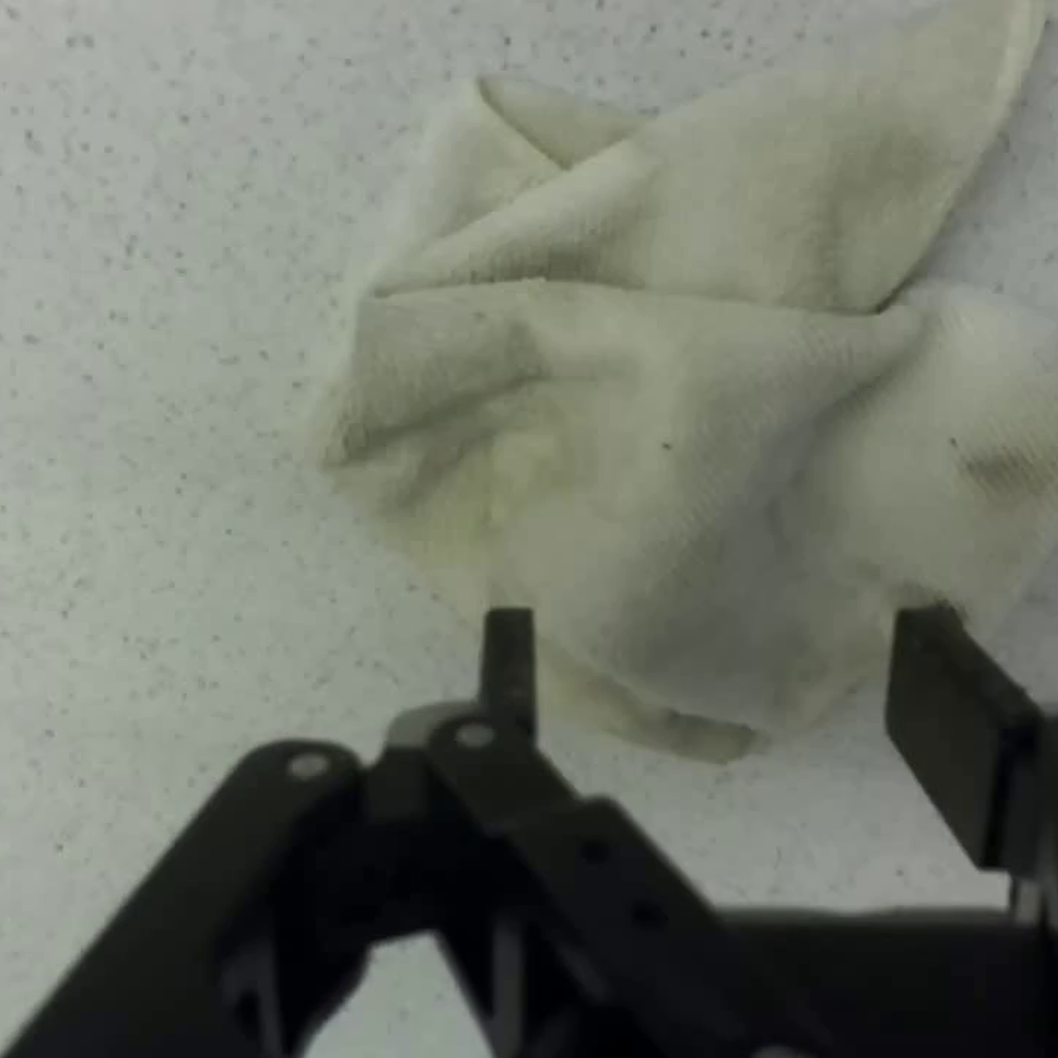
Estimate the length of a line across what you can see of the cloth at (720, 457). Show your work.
Physical size ≈ 14.6 cm
Edges: (662, 115), (767, 733)
Size in the image = √((767 - 662)² + (733 - 115)²) = 627 px
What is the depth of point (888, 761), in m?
0.305
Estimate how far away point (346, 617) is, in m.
0.272
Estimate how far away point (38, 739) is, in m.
0.282
